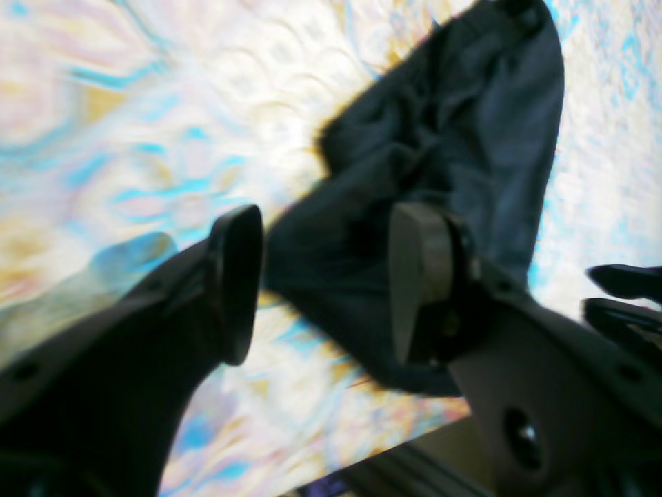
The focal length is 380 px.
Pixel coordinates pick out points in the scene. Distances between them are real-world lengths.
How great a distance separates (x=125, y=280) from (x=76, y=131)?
0.195ft

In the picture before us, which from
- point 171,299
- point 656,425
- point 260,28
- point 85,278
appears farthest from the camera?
point 260,28

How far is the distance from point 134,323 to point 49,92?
11.7 cm

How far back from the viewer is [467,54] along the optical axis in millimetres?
276

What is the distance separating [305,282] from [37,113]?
0.432 ft

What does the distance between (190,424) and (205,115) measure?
0.142 metres

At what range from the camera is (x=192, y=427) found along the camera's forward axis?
0.572ft

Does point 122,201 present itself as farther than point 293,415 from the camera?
No

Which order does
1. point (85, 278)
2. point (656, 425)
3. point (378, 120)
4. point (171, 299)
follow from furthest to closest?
1. point (378, 120)
2. point (85, 278)
3. point (171, 299)
4. point (656, 425)

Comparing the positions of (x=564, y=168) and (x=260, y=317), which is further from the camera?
(x=564, y=168)

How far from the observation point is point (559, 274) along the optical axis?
41.7 centimetres

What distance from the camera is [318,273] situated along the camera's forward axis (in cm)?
20.8

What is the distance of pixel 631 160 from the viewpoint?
55.2 cm

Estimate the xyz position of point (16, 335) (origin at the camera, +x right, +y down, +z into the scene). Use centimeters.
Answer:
(-11.2, 3.1, 13.4)

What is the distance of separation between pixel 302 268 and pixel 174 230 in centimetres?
6.8

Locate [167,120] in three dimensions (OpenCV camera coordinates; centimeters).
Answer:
(-6.9, -5.4, 16.1)

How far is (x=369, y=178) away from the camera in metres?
0.222

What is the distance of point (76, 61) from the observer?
141 millimetres

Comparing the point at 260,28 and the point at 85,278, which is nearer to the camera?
the point at 85,278

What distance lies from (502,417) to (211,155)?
0.152 meters

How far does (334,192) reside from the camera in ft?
0.690

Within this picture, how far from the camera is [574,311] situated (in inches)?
17.72

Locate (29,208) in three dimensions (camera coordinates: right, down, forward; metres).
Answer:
(-0.108, -0.014, 0.135)
